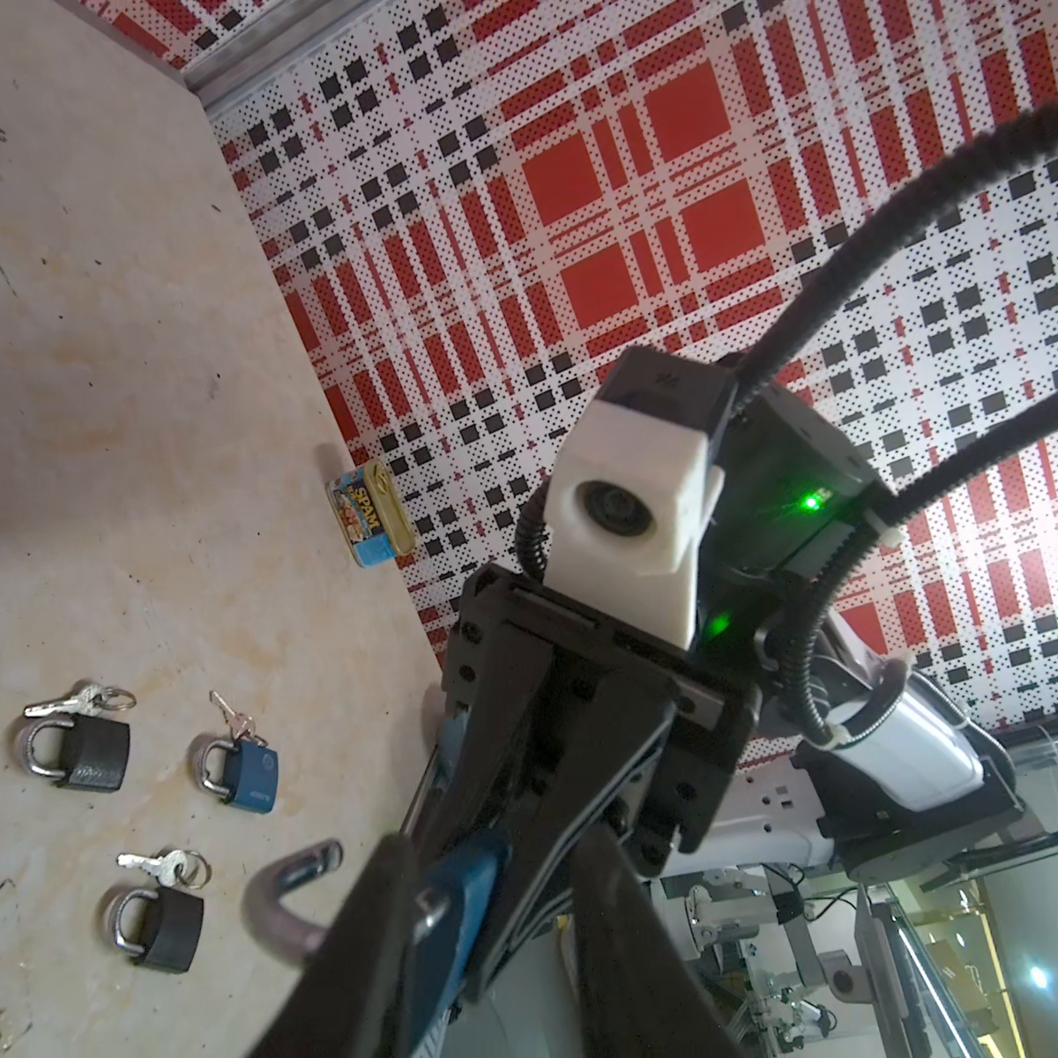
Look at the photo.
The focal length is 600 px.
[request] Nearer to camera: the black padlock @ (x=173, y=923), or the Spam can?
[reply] Pretty sure it's the black padlock.
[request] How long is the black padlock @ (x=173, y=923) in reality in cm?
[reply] It's about 4.5 cm long.
